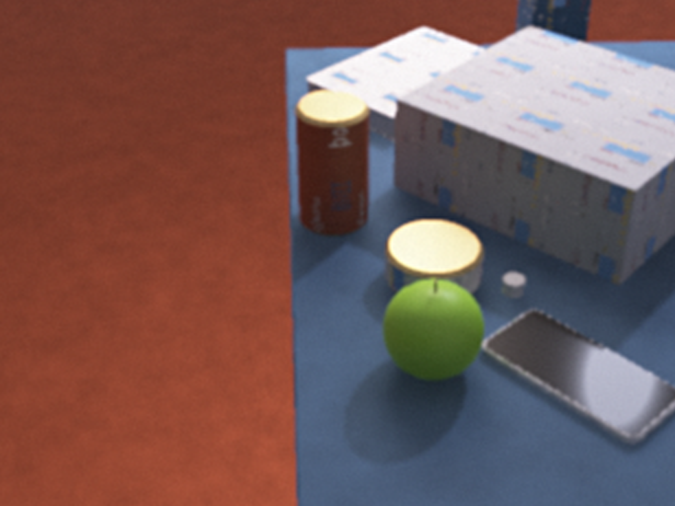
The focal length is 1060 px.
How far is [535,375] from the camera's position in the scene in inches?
31.92

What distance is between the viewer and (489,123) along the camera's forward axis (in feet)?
3.146

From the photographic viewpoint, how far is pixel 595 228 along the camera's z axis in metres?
0.908

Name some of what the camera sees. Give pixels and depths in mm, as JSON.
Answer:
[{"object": "phone", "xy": [584, 375], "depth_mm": 810}, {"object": "can", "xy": [432, 255], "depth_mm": 898}, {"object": "box", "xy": [568, 147], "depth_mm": 921}]

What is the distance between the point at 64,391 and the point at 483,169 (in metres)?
1.144

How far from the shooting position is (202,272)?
2164mm

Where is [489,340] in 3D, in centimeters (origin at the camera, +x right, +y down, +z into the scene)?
(12.3, 7.0, 84.6)

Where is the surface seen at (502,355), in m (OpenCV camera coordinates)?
(0.131, 0.081, 0.830)

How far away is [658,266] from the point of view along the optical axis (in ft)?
3.086

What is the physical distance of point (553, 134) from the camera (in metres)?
0.941

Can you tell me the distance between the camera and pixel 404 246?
90.9 cm

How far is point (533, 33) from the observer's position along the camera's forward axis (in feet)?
3.695
